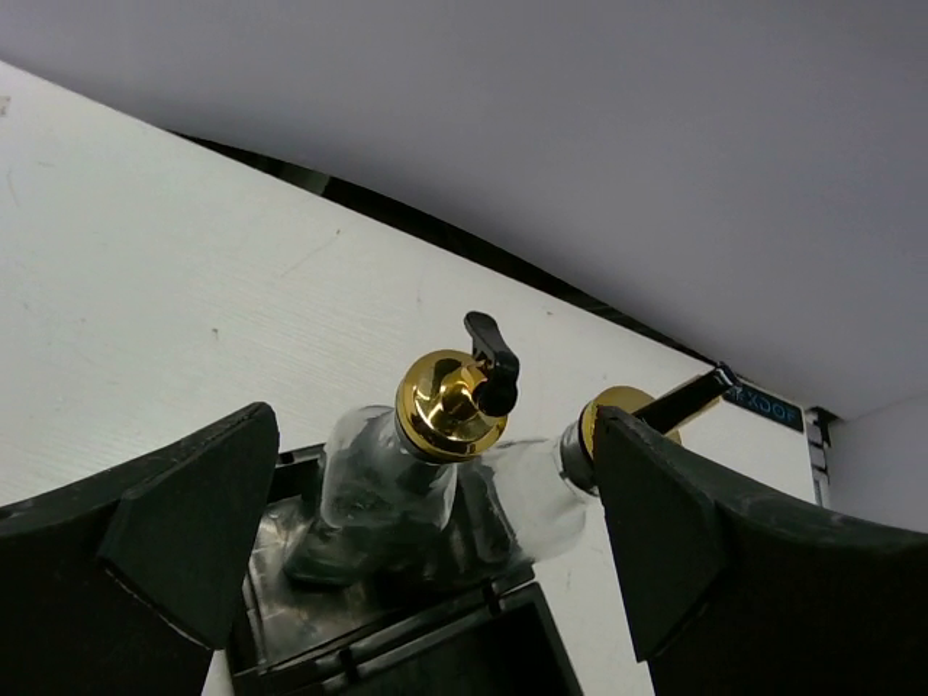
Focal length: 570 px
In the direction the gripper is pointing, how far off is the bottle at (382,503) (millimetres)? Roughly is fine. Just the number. 14
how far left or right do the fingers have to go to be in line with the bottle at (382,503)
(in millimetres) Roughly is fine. left by 23
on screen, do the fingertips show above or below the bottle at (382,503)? above
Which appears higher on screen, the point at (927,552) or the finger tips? the finger tips
